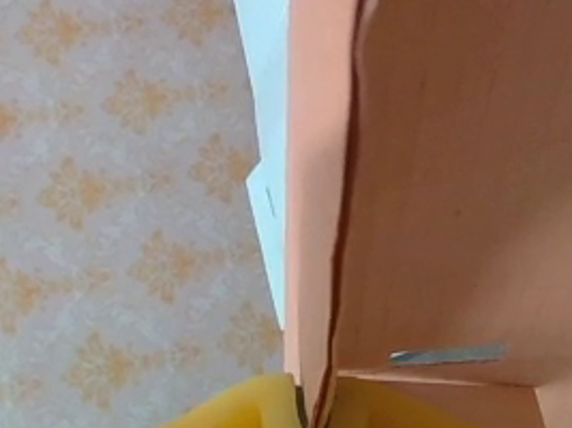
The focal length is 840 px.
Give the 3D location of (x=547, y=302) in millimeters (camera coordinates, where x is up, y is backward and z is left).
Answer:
(-12, -115, -36)

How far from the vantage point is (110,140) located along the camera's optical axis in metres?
0.709

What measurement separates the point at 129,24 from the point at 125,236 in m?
0.185

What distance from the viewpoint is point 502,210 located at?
99mm

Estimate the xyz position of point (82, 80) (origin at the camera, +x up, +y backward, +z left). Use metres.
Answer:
(0.115, -0.712, 0.173)

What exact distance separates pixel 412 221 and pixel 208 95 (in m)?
0.646

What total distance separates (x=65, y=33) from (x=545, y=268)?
665 millimetres

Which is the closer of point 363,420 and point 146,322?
point 363,420

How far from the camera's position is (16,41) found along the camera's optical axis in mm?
706

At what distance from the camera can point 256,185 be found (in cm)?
53.8

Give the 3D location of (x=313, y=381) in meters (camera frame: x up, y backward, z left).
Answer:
(-0.016, -0.085, -0.003)

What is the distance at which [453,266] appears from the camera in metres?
0.104

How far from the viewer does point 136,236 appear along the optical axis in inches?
27.61

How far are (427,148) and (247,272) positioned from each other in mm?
628

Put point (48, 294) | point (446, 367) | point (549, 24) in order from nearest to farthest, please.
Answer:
point (549, 24), point (446, 367), point (48, 294)

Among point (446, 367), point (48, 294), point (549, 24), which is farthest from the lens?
point (48, 294)

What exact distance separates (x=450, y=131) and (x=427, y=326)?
0.034m

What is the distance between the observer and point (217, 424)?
0.082 m

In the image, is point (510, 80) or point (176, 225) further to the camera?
point (176, 225)

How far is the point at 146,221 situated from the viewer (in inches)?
27.74

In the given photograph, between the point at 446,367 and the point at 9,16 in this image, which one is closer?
the point at 446,367

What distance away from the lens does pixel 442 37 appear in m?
0.078

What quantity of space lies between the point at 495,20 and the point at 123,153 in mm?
651
